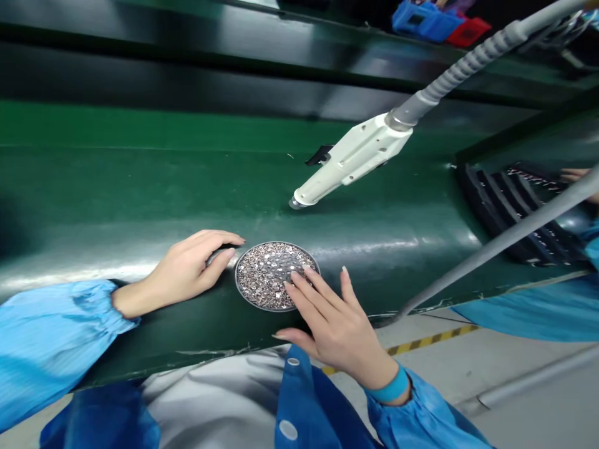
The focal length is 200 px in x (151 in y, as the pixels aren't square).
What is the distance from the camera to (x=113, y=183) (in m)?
0.23

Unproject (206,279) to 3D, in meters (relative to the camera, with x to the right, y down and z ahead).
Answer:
(-0.099, 0.079, 0.197)

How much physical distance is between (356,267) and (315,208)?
141 mm

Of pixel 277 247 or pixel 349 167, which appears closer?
pixel 349 167

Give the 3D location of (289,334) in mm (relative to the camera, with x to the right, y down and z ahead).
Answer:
(-11, 153, 209)

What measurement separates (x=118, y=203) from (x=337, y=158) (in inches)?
11.10

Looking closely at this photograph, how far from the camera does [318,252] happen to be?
324 mm

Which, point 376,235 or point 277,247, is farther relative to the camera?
point 376,235

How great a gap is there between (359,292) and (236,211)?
0.25 meters

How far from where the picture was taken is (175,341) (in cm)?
20.3

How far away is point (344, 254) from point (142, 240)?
29.9 centimetres

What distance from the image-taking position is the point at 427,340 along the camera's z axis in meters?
1.34

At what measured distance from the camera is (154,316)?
0.20 m

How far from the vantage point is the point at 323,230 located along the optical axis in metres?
0.34

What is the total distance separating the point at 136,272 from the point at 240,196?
0.20 m

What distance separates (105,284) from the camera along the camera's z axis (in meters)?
0.18

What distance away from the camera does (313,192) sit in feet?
0.80

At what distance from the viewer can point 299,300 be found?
244 mm

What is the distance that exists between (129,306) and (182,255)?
80mm

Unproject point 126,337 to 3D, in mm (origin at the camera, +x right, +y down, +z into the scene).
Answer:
(-194, 171, 188)

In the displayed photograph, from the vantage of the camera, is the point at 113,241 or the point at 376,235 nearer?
the point at 113,241
